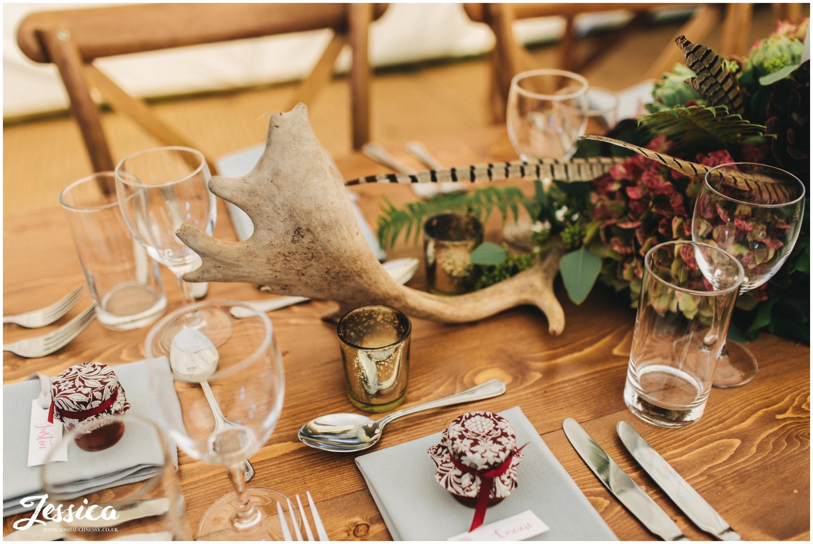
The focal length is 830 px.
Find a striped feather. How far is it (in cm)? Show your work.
Pixel: (506, 172)
Edge pixels: (345, 184), (623, 159)
Apparent span = √((623 − 345)² + (184 − 159)²) = 279 px
Real span ≈ 27.4 cm
Distance = focal length × real span ÷ apparent span = 830 × 27.4 ÷ 279 = 81.5 cm
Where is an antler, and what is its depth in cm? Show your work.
Pixel: (333, 241)
Edge pixels: (209, 185), (563, 325)
Apparent span = √((563 − 209)² + (325 − 185)²) = 381 px
Real span ≈ 33.5 cm
Distance = focal length × real span ÷ apparent span = 830 × 33.5 ÷ 381 = 73.0 cm
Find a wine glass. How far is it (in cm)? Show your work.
Pixel: (226, 411)
Edge pixels: (208, 301), (247, 539)
Apparent span = √((247 − 208)² + (539 − 301)²) = 241 px
Real span ≈ 17.2 cm
Distance = focal length × real span ÷ apparent span = 830 × 17.2 ÷ 241 = 59.2 cm
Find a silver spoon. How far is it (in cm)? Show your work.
Pixel: (371, 428)
Edge pixels: (303, 441), (505, 386)
Apparent span = √((505 − 303)² + (441 − 386)²) = 209 px
Real span ≈ 17.7 cm
Distance = focal length × real span ÷ apparent span = 830 × 17.7 ÷ 209 = 70.3 cm
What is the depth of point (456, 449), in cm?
63.3
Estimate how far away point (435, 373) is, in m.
0.780
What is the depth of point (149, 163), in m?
0.842
